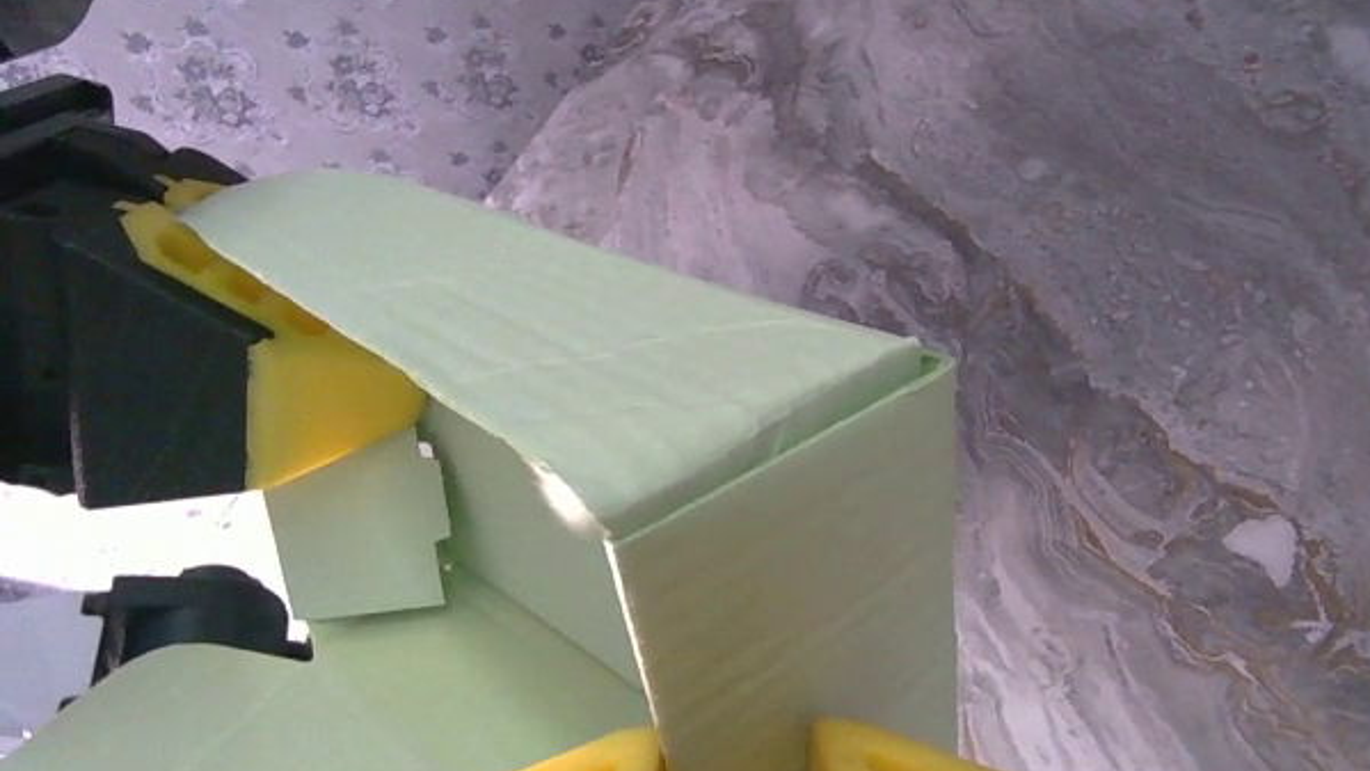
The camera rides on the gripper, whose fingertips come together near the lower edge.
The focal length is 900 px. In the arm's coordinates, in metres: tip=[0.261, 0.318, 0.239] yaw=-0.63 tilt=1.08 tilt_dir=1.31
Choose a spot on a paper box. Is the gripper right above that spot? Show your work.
Paper box: at (698, 474)
Where the gripper would land: (745, 769)
Error right in the picture ≈ 0.014 m, ignoring height (the point only appears left of the landing spot because of the viewpoint)
Error up in the picture ≈ 0.020 m
Picture right, in the arm's axes = (cos(yaw), sin(yaw)) = (cos(-0.63), sin(-0.63)) = (0.808, -0.589)
Picture up, in the arm's axes = (-sin(yaw), cos(yaw)) = (0.589, 0.808)
Move = error right · picture right + error up · picture up = 0.014 · (0.808, -0.589) + 0.020 · (0.589, 0.808) = (0.023, 0.008) m
Target = tip + move = (0.261, 0.318) + (0.023, 0.008) = (0.284, 0.326) m
Distance to move = √(0.023² + 0.008²) = 0.024 m
Lined up (within 0.02 m)? 0.024 ≥ 0.02, so no
